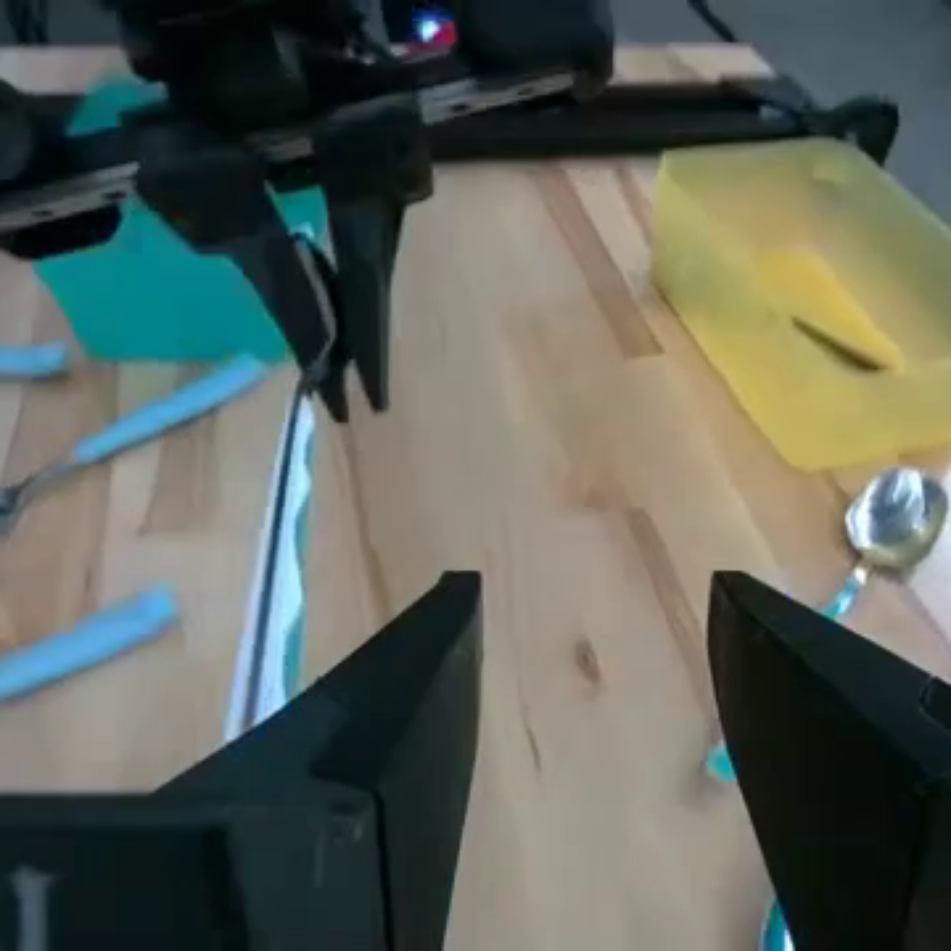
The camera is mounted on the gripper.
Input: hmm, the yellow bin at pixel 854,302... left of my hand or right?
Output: right
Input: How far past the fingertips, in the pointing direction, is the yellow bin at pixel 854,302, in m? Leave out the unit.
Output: 0.401
